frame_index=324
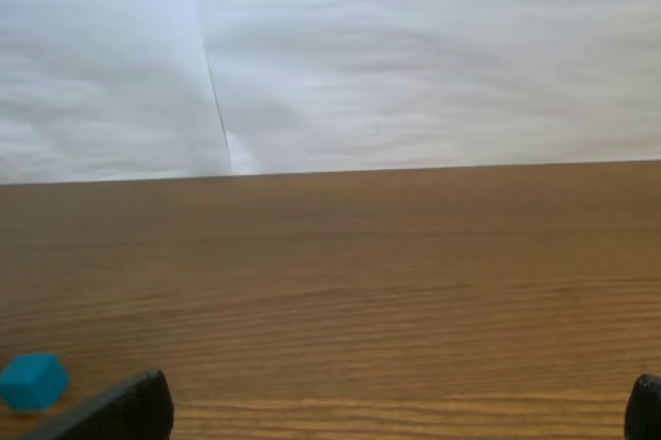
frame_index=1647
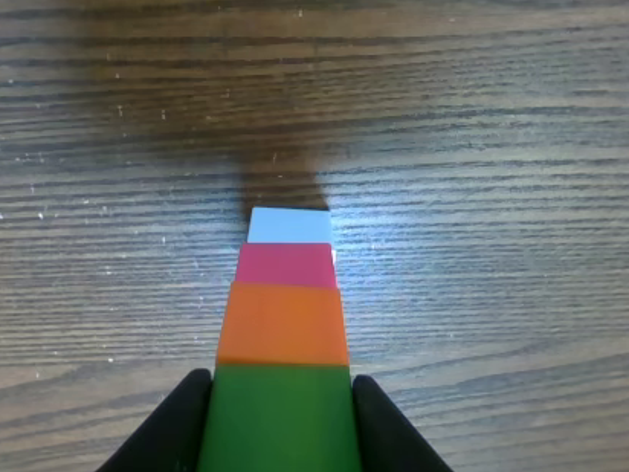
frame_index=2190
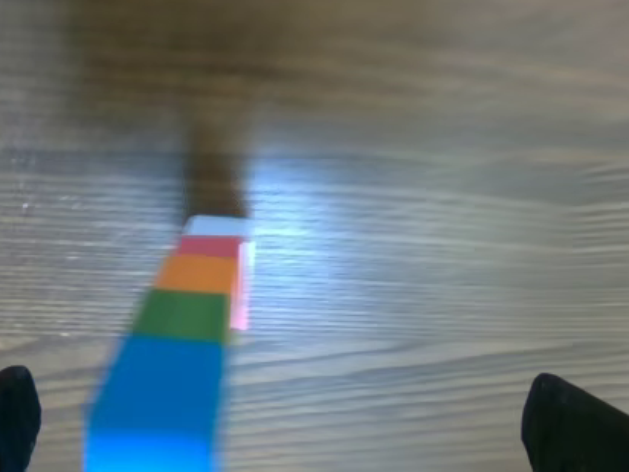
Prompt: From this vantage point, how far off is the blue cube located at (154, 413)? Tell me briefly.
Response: 0.103 m from the camera.

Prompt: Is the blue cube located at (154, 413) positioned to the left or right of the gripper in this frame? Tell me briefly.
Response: Should be left.

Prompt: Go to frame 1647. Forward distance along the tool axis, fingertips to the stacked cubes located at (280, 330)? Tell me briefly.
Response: Something like 0.008 m.

